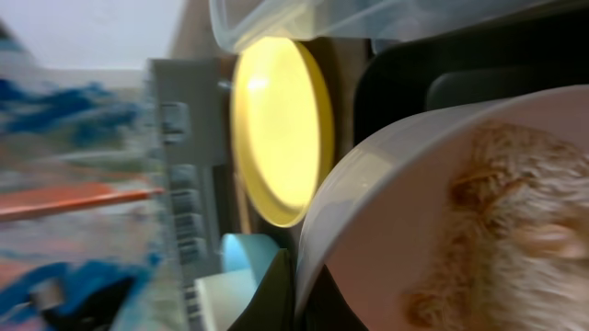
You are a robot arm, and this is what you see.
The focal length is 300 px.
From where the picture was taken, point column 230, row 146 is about 45.7 cm away.
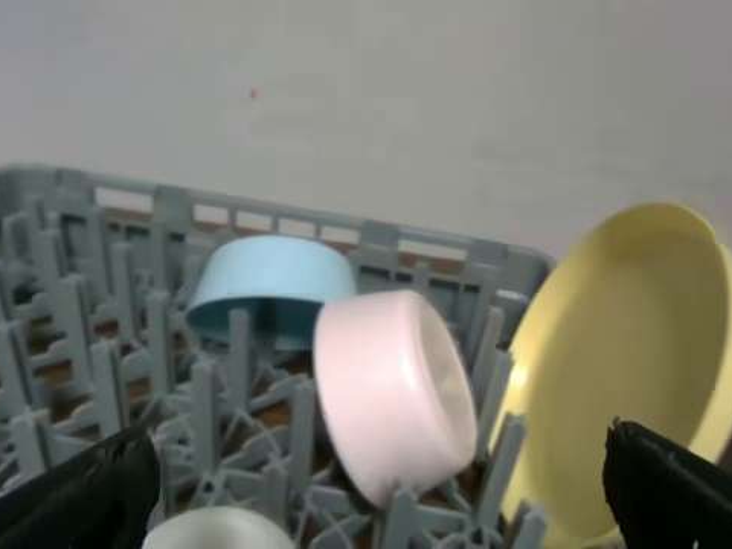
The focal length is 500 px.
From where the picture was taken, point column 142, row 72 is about 56.8 cm away.
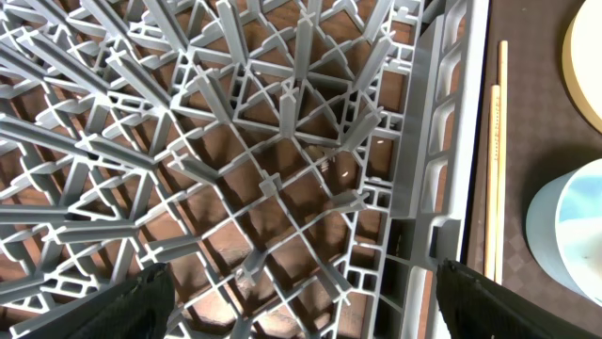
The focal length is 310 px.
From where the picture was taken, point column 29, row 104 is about 26.2 cm away.
